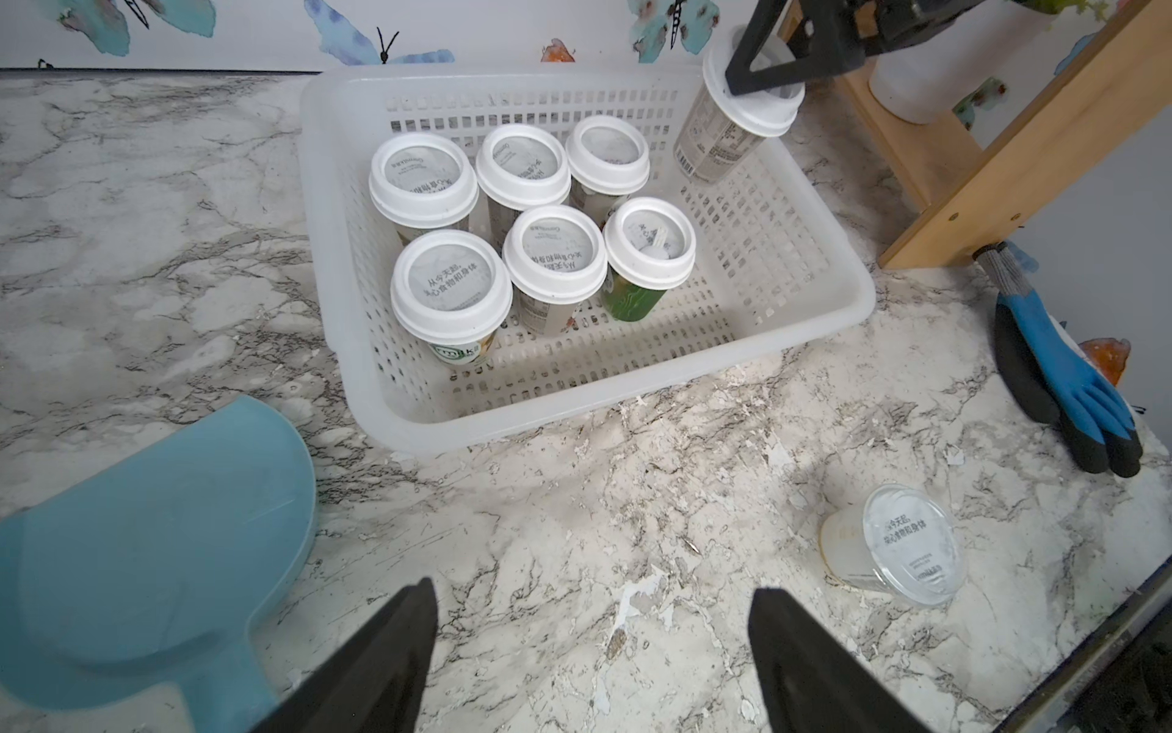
**If the arm slides the lid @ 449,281 to the left in the image, does that move it away from or toward the pale blue dustpan?
[a] toward
[b] away from**
[a]

**If held right in front of the wrist camera, which would block more of the view, the lid or the white plastic basket @ 779,286?
[a] the white plastic basket
[b] the lid**
[a]

**If a visual-servo error is the lid's pixel position minus the pale blue dustpan's, does the x part of that error point right or left?
[a] left
[b] right**
[b]

**Which side of the photo, bottom or top, should a crop start from so that the lid disappears before the pale blue dustpan?
[a] top
[b] bottom**
[a]

**Held up at the same distance, which would hide a smaller area of the wall behind it, the lid or the white plastic basket @ 779,286?
[a] the lid
[b] the white plastic basket**
[a]

